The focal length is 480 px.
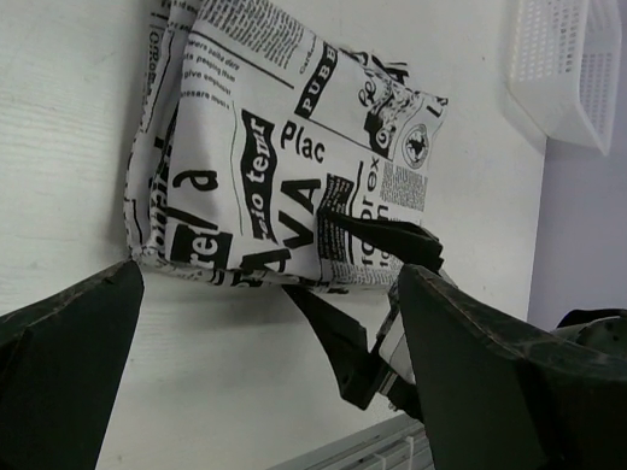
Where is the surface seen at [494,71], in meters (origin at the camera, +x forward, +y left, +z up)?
(0.709, -0.269, 0.243)

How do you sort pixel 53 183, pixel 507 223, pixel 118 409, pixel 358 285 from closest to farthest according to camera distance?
pixel 53 183, pixel 118 409, pixel 358 285, pixel 507 223

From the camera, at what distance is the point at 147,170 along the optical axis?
258mm

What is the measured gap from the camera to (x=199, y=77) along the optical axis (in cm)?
25.6

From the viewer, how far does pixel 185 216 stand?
10.30 inches

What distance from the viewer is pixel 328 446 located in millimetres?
462

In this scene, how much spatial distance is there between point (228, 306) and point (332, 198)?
117 mm

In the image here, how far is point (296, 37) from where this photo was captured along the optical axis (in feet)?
0.956

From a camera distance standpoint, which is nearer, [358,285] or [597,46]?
[358,285]

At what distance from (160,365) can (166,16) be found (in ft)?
0.701

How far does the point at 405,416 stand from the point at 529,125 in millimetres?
576

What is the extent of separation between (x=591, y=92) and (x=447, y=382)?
41.23 inches

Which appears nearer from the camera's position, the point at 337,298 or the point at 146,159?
the point at 146,159

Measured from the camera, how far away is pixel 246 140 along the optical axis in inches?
11.47

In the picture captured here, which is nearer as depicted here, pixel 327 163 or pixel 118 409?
pixel 118 409

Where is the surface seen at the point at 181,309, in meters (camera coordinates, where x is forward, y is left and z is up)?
(0.308, 0.087, -0.049)

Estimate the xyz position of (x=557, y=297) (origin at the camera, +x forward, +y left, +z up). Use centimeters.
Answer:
(99.6, -49.7, -12.6)

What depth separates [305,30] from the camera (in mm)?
295

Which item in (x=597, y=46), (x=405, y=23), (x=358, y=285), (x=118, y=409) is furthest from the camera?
(x=597, y=46)

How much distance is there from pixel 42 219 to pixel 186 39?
125mm

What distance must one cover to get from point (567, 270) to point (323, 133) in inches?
32.30

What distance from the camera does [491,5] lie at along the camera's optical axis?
676 mm

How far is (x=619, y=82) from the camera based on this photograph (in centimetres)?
95.5
